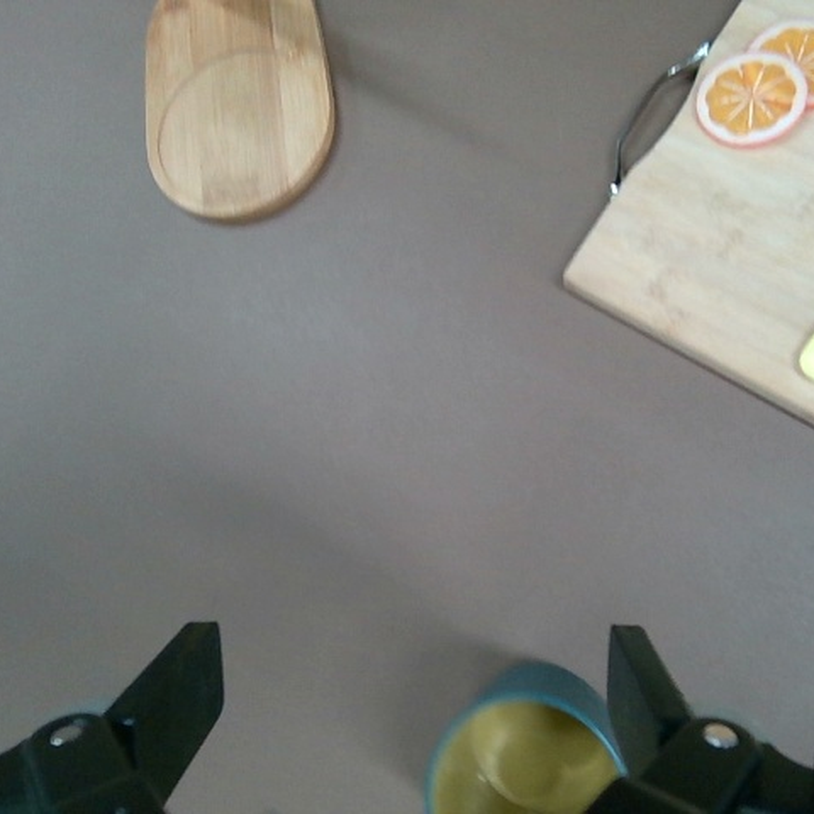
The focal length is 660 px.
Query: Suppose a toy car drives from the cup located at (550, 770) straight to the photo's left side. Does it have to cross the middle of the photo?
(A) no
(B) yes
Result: (B)
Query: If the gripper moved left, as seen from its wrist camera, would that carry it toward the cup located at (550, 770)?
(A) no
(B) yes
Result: (A)
